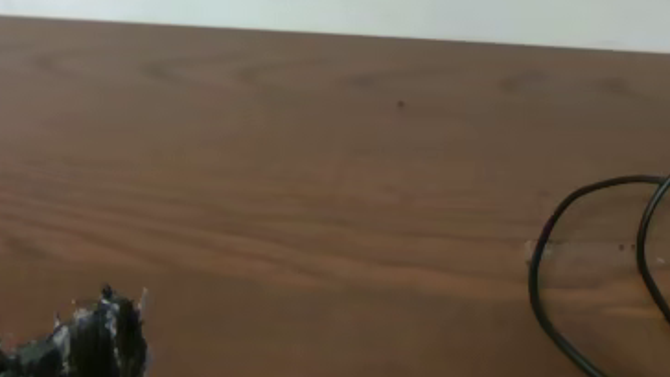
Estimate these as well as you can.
The point at (289,46) sits 0.601 meters from the camera.
Between the point at (85,19) and the point at (122,278), the one lying at greater depth is the point at (85,19).
In camera coordinates, the point at (659,260) has a depth of 0.324 meters.
The point at (223,339) lies at roughly 0.314 meters from the camera.
The point at (254,322) appears at a camera distance of 0.320 meters.
The point at (402,262) has a depth from the camera of 0.345 meters.
